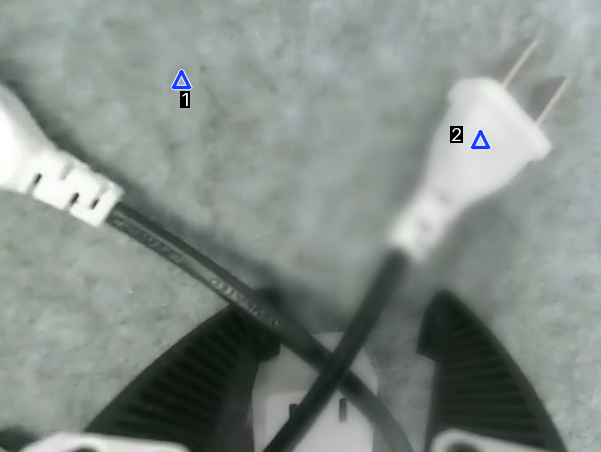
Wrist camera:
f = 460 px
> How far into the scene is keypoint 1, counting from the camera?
about 9.6 cm
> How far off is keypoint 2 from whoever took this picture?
about 10.1 cm
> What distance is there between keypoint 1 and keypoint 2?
about 6.5 cm
